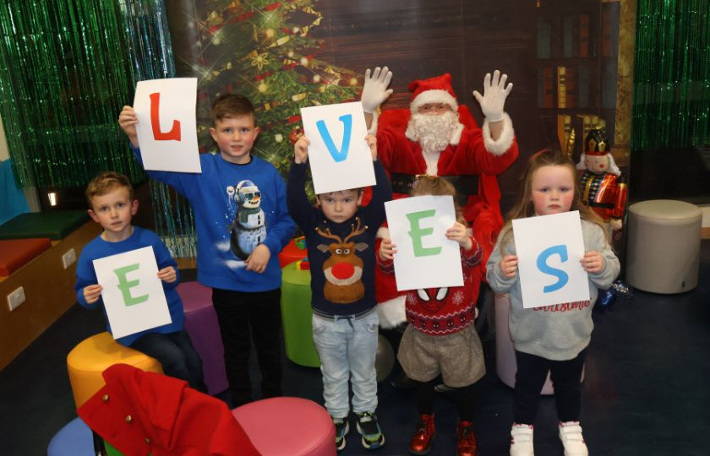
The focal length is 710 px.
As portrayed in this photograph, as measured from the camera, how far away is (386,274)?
3127 millimetres

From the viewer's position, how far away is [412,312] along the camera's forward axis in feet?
8.71

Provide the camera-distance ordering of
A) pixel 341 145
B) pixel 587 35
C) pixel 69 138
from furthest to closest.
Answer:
pixel 69 138 > pixel 587 35 > pixel 341 145

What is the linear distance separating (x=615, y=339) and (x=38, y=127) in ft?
12.8

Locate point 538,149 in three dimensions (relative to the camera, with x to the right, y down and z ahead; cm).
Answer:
(113, -48, 437)

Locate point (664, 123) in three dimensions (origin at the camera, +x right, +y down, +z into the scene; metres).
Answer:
(2.00, -0.67, 4.60)

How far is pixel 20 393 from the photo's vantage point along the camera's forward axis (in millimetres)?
3584

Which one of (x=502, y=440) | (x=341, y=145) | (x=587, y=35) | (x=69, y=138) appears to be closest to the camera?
(x=341, y=145)

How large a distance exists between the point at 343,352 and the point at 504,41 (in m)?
2.38

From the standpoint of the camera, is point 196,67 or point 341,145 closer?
point 341,145

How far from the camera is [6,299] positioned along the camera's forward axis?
3885 millimetres

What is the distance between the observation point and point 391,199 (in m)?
2.79

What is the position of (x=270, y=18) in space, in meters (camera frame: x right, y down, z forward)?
(-0.53, -1.32, 4.46)

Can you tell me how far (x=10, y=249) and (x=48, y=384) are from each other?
938 millimetres

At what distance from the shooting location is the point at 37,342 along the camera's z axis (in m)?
4.14

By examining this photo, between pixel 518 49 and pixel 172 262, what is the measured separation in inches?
98.6

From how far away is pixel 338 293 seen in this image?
2.67 meters

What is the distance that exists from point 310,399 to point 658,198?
3117 mm

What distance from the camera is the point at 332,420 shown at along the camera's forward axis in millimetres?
2682

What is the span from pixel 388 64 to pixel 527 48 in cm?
85

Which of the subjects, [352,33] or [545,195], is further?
[352,33]

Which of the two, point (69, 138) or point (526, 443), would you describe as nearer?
point (526, 443)

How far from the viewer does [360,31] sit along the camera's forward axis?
441cm
